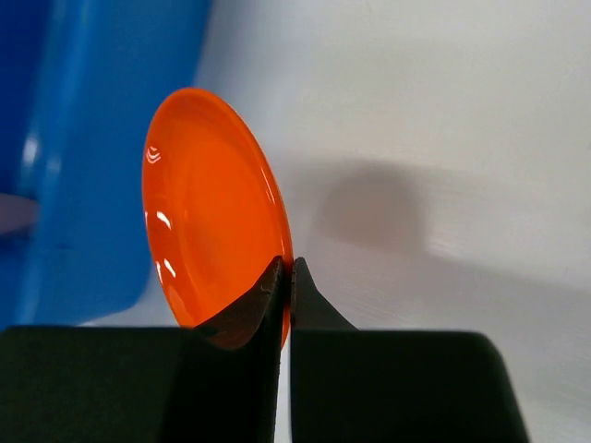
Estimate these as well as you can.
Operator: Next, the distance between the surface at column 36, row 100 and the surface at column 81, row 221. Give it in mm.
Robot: It comes to 373 mm.
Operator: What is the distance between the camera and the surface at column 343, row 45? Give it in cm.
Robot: It's about 34.8 cm away.
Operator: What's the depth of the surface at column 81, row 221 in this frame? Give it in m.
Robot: About 0.306 m.
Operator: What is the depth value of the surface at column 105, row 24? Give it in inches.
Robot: 11.1 in.
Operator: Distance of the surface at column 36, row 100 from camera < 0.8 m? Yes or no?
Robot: yes
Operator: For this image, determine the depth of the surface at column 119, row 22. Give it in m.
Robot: That's 0.293 m.
